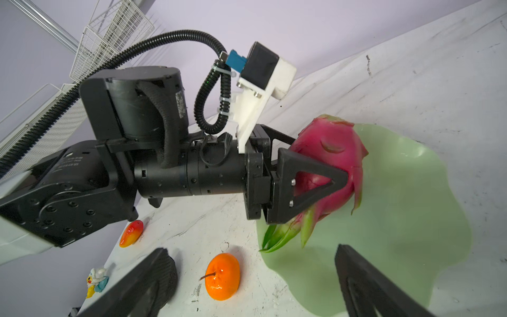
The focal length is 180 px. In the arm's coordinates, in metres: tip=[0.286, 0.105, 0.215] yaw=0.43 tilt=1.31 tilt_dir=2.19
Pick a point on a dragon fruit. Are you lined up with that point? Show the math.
Dragon fruit: at (337, 143)
Going straight down, the gripper lands at: (346, 301)
Offset right in the image ≈ 0.064 m, after correcting for the viewing angle (in raw pixels, the point is left of the landing spot)
Offset up in the image ≈ 0.104 m
Image right, in the arm's axes = (cos(yaw), sin(yaw)) = (cos(0.43), sin(0.43)) = (0.909, 0.417)
Image up, in the arm's axes = (-sin(yaw), cos(yaw)) = (-0.417, 0.909)
Move = offset right · image right + offset up · image up = 0.064 · (0.909, 0.417) + 0.104 · (-0.417, 0.909) = (0.015, 0.121) m
Goal = tip + move = (0.286, 0.105) + (0.015, 0.121) = (0.301, 0.226) m
Distance to move = √(0.015² + 0.121²) = 0.122 m
Lined up (within 0.02 m)? 0.122 ≥ 0.02, so no
